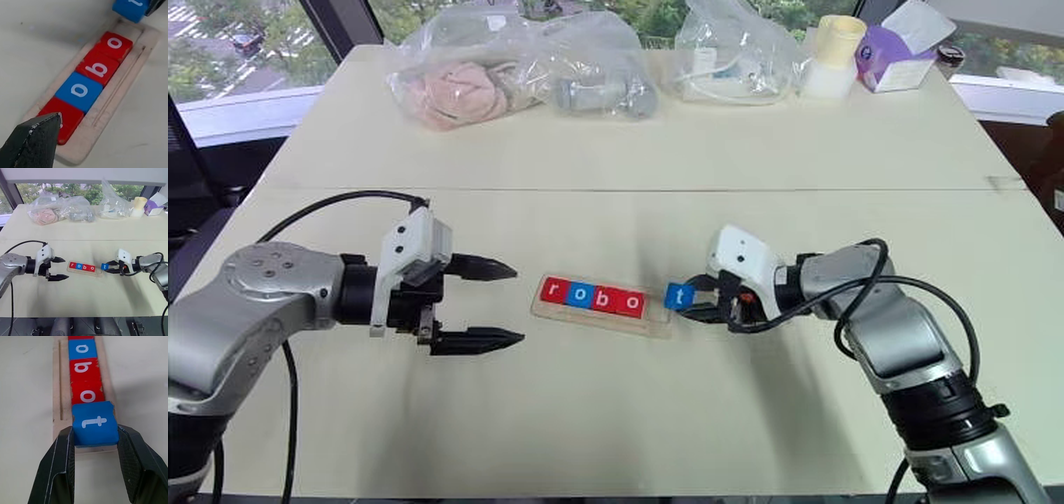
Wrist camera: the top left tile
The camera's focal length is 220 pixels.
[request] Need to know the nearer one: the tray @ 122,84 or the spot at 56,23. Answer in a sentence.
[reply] Between the spot at 56,23 and the tray @ 122,84, the nearer to the camera turns out to be the tray @ 122,84.
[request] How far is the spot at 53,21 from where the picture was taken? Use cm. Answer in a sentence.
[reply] From where the picture was taken, the spot at 53,21 is about 24.2cm away.
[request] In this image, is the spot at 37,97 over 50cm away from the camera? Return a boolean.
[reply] False
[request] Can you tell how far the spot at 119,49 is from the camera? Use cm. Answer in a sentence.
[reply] Relative to the camera, the spot at 119,49 sits at a depth of 21.8cm.
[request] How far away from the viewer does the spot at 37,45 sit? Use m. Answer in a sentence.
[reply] The range from the camera to the spot at 37,45 is 0.223m.
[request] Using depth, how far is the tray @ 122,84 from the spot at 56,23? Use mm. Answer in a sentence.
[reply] The segment joining the tray @ 122,84 and the spot at 56,23 has a length of 97mm.
